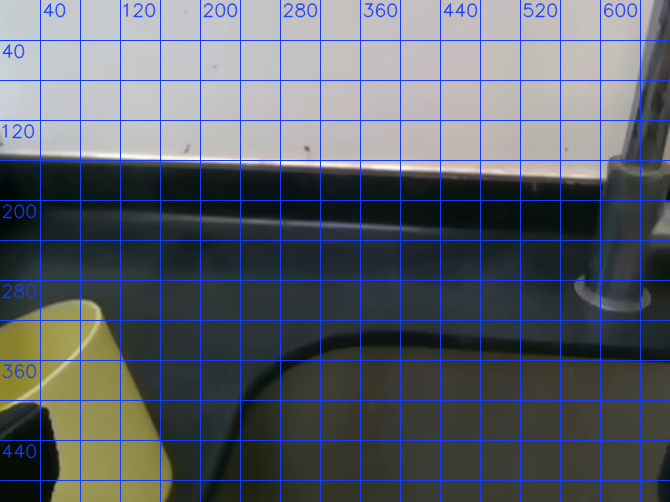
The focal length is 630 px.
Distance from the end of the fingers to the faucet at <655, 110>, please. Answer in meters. I estimate 0.331 meters.
